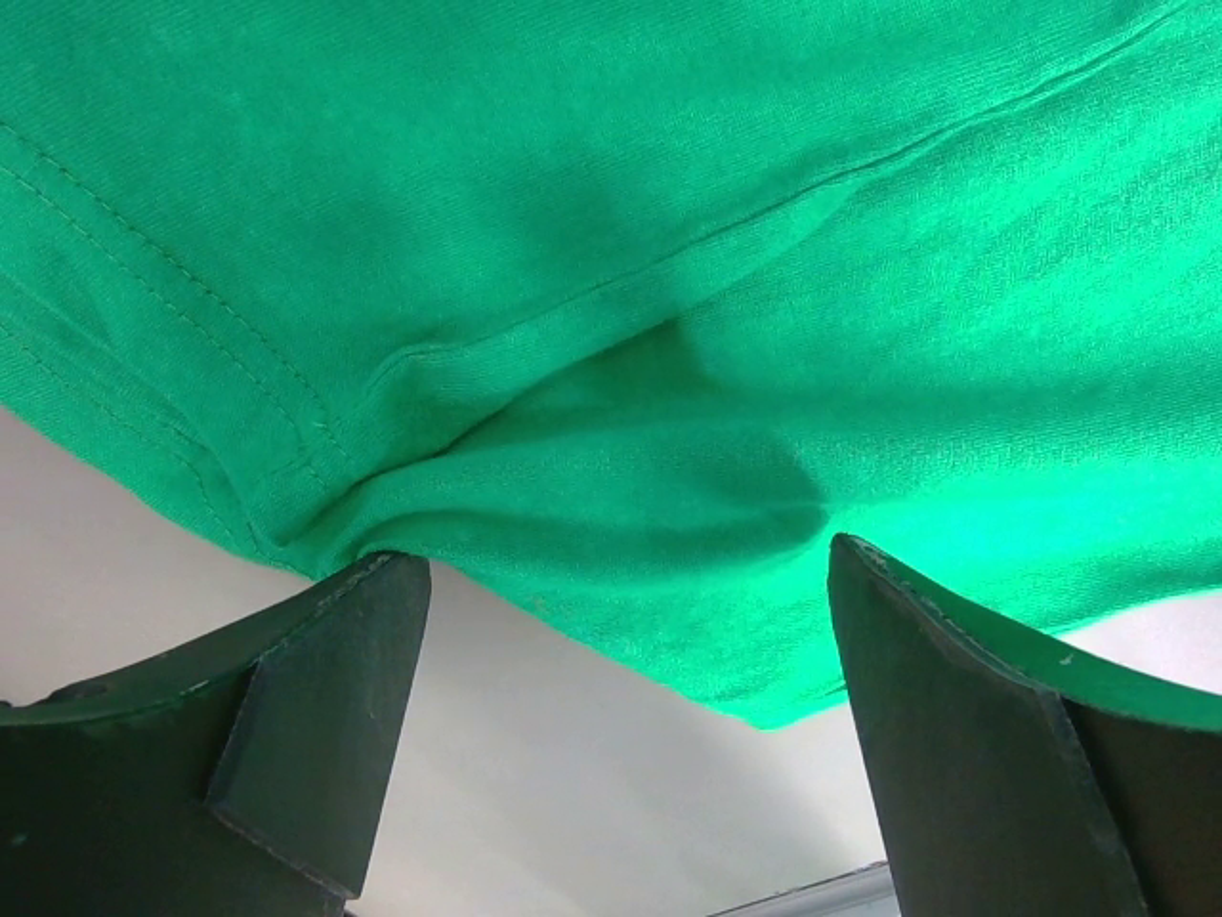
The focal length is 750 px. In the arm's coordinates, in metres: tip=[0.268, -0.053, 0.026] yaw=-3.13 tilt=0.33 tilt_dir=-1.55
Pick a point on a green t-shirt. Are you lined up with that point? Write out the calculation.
Green t-shirt: at (596, 304)
Where the gripper would land: (625, 555)
Offset right in the image ~ -0.004 m
Offset up in the image ~ 0.050 m
Image right, in the arm's axes = (cos(yaw), sin(yaw)) = (cos(-3.13), sin(-3.13)) = (-1.000, -0.012)
Image up, in the arm's axes = (-sin(yaw), cos(yaw)) = (0.012, -1.000)
Move = offset right * image right + offset up * image up = -0.004 * (-1.000, -0.012) + 0.050 * (0.012, -1.000) = (0.005, -0.050) m
New position = tip + move = (0.268, -0.053) + (0.005, -0.050) = (0.273, -0.103) m
Length of the move = sqrt(0.005**2 + (-0.050)**2) = 0.050 m
Lined up (within 0.02 m)? 0.050 >= 0.02, so no
